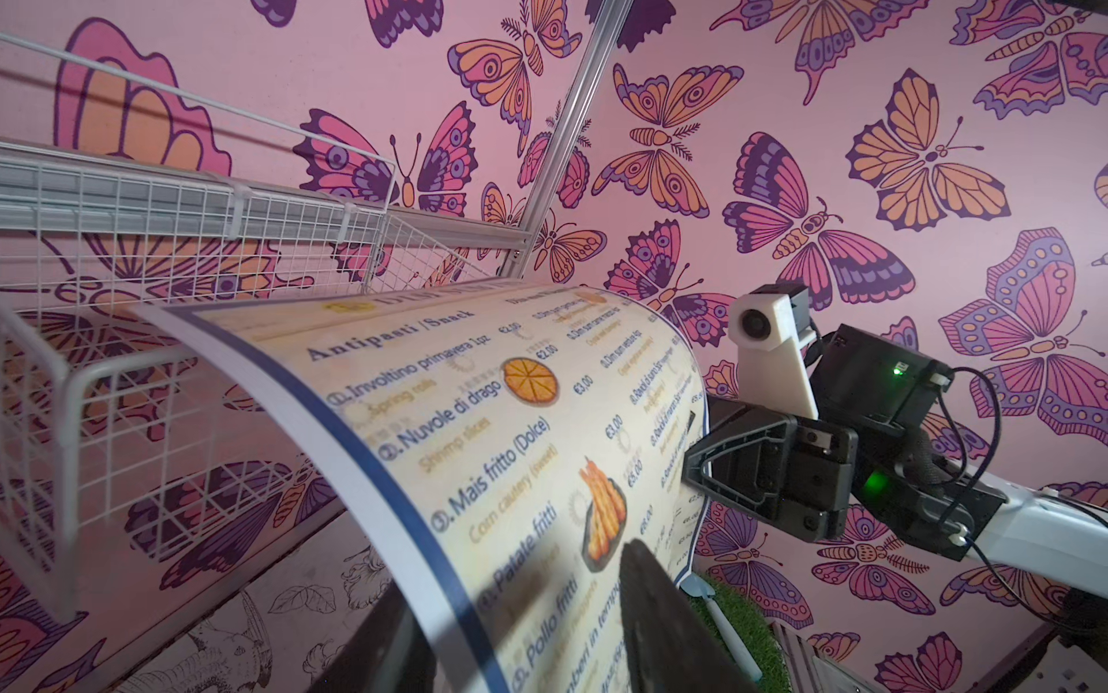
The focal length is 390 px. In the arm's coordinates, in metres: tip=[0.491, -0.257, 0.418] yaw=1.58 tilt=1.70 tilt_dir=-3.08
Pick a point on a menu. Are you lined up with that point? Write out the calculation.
Menu: at (494, 412)
Going straight down, the gripper lands at: (536, 560)
Error right in the image ≈ -0.021 m
Error up in the image ≈ 0.020 m
Image right, in the arm's axes = (cos(yaw), sin(yaw)) = (cos(1.58), sin(1.58)) = (-0.009, 1.000)
Image up, in the arm's axes = (-sin(yaw), cos(yaw)) = (-1.000, -0.009)
Move = error right × image right + error up × image up = -0.021 × (-0.009, 1.000) + 0.020 × (-1.000, -0.009) = (-0.020, -0.021) m
Target = tip + move = (0.491, -0.257) + (-0.020, -0.021) = (0.471, -0.278) m
Distance to move = √((-0.020)² + (-0.021)²) = 0.029 m
Lined up (within 0.02 m)? 0.029 ≥ 0.02, so no
